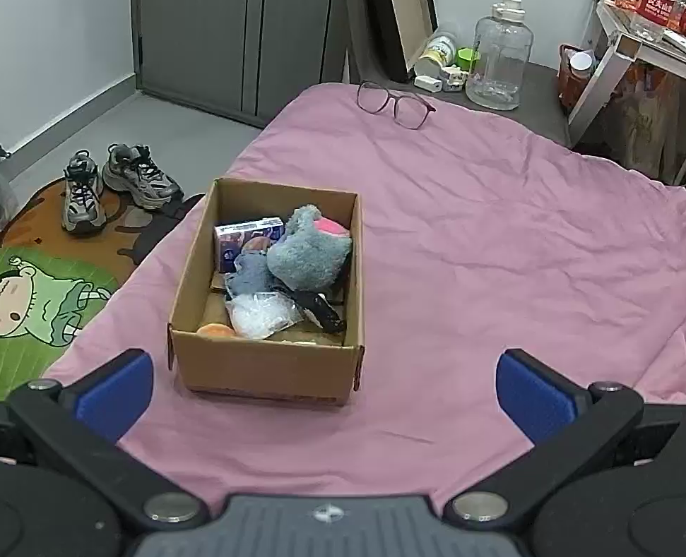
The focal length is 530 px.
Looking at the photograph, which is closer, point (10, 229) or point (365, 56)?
point (365, 56)

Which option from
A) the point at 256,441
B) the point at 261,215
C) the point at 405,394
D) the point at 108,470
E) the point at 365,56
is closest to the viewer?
the point at 108,470

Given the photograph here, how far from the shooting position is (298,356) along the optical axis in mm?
408

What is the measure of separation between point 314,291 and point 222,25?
4.236ft

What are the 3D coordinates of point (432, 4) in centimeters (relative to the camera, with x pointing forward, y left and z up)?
(121.9, -23.7, 70.5)

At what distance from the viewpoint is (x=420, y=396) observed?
48.7 centimetres

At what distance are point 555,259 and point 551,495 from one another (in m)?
0.622

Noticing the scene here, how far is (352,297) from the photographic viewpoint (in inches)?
18.77

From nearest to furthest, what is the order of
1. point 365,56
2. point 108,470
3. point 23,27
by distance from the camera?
point 108,470
point 365,56
point 23,27

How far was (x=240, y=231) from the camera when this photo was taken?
52.8 cm

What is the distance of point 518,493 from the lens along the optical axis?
65 millimetres

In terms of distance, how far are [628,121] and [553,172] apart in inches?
19.30

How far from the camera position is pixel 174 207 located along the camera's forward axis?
4.059 ft

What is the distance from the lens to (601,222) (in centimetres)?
70.1

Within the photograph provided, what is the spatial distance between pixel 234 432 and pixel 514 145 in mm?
632

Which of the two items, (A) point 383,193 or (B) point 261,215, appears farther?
(A) point 383,193

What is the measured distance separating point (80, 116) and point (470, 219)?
1372mm

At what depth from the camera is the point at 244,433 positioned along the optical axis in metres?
0.442

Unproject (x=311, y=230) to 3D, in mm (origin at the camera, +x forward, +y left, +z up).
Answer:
(492, 30, 45)

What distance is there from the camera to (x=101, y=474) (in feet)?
0.212

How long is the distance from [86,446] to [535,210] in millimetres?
715

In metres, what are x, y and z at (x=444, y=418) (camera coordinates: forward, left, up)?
(0.470, -0.093, -0.130)

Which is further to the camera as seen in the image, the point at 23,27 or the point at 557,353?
the point at 23,27
